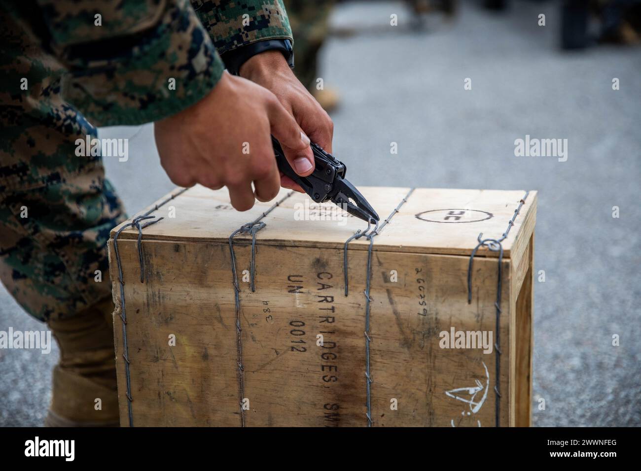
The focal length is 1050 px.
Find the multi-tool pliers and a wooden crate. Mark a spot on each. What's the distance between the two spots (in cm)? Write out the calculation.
Multi-tool pliers: at (328, 183), depth: about 83.3 cm
Wooden crate: at (327, 311), depth: about 80.6 cm
Gap in the image plane: about 10.1 cm
Depth gap = 83.3 - 80.6 = 2.7 cm
Total distance = sqrt(gap in the image plane^2 + depth gap^2) = sqrt(10.1^2 + 2.7^2) = 10.5 cm
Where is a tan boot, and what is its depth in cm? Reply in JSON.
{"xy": [85, 370], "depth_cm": 98.9}
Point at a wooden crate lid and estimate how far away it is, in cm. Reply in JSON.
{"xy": [403, 230], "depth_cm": 81.6}
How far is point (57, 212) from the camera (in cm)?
95.4
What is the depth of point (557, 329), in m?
1.226
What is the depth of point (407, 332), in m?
0.791
